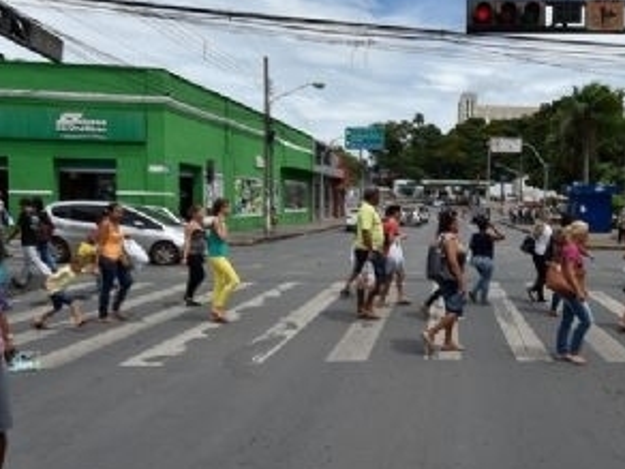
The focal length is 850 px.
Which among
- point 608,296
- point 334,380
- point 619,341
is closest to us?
point 334,380

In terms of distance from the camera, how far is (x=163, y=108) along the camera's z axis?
110ft

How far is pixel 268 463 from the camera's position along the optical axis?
17.6ft

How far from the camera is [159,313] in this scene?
13.0 metres

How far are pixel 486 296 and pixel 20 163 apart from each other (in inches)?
937

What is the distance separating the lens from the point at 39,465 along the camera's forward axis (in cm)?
549

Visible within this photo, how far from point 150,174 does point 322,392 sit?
88.2ft

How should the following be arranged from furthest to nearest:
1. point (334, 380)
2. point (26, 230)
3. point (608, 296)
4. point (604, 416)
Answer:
1. point (608, 296)
2. point (26, 230)
3. point (334, 380)
4. point (604, 416)

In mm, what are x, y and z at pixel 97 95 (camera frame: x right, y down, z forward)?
(-8016, -5271, 33471)

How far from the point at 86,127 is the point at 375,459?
98.3 feet

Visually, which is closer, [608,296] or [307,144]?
[608,296]

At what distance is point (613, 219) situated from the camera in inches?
1924

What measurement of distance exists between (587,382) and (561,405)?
41.4 inches

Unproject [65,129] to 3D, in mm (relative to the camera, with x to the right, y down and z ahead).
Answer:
(-9183, -3963, 33516)

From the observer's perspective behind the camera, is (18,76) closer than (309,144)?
Yes

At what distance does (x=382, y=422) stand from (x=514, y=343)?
13.2 feet

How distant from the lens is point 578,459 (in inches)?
208

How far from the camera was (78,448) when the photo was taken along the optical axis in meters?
5.85

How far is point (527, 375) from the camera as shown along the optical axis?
7.97 m

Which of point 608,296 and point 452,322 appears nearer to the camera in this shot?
point 452,322

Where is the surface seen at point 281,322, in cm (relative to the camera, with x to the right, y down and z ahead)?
(-40, 121, 1195)

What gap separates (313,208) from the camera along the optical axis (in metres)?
64.3

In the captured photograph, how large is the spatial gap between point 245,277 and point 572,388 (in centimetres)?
1255
